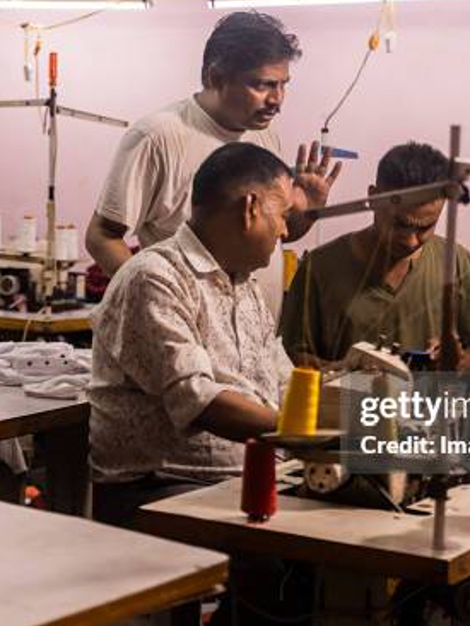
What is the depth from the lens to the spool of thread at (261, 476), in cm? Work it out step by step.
Edges: (262, 439), (257, 522)
Real span across the line of sight ≈ 14.3 cm
Span in pixels = √((262 − 257)² + (522 − 439)²) = 83 px
Focal length ≈ 1240 px
Distance = focal length × real span ÷ span in pixels = 1240 × 14.3 ÷ 83 = 213.6 cm
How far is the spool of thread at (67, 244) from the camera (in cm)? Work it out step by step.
Edges: (67, 224), (67, 260)
Real span across the line of sight ≈ 16.9 cm
Span in pixels = 260 − 224 = 36 px
Distance = focal length × real span ÷ span in pixels = 1240 × 16.9 ÷ 36 = 582.1 cm
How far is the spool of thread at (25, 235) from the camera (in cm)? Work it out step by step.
Edges: (27, 214), (27, 252)
Real span across the line of sight ≈ 18.3 cm
Span in pixels = 252 − 214 = 38 px
Distance = focal length × real span ÷ span in pixels = 1240 × 18.3 ÷ 38 = 597.2 cm
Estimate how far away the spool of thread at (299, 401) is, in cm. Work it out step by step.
Edges: (303, 367), (296, 436)
Real span across the line of sight ≈ 12.6 cm
Span in pixels = √((303 − 296)² + (436 − 367)²) = 69 px
Distance = focal length × real span ÷ span in pixels = 1240 × 12.6 ÷ 69 = 226.4 cm
